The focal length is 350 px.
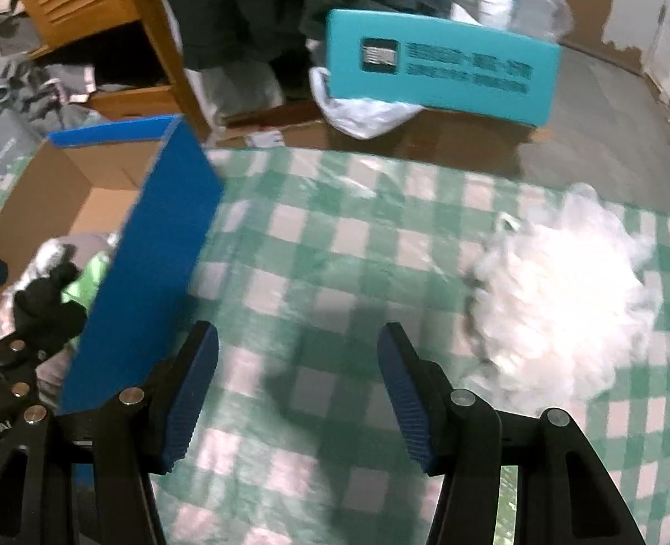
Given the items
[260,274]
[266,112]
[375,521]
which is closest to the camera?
[375,521]

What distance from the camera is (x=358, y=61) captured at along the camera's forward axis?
41.6 centimetres

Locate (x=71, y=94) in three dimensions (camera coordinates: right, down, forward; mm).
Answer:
(-789, -529, 713)

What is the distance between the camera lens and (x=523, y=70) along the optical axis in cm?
37.4

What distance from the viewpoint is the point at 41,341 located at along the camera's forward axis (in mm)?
106

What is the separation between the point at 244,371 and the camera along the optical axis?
0.859 ft

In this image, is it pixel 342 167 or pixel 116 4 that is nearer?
pixel 342 167

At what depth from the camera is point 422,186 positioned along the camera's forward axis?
319 millimetres

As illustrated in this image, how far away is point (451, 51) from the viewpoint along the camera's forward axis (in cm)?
37.9

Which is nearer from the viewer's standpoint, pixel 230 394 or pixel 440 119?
pixel 230 394

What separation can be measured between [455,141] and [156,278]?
490mm

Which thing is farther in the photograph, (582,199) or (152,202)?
(152,202)

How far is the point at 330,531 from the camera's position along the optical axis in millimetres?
209

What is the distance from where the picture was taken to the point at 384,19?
0.36 metres

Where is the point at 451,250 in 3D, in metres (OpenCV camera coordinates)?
(0.107, -0.019, 0.305)

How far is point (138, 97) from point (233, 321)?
31.49 inches

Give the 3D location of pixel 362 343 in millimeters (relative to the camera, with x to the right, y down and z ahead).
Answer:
(23, 57, 278)

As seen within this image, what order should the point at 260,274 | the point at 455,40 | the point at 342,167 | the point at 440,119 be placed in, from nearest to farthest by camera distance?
1. the point at 260,274
2. the point at 342,167
3. the point at 455,40
4. the point at 440,119

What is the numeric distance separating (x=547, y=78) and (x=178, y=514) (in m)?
0.66

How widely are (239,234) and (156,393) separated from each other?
0.24m

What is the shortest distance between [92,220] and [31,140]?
15.37 inches

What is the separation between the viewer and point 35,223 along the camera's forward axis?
293 mm

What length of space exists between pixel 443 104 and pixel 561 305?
362mm
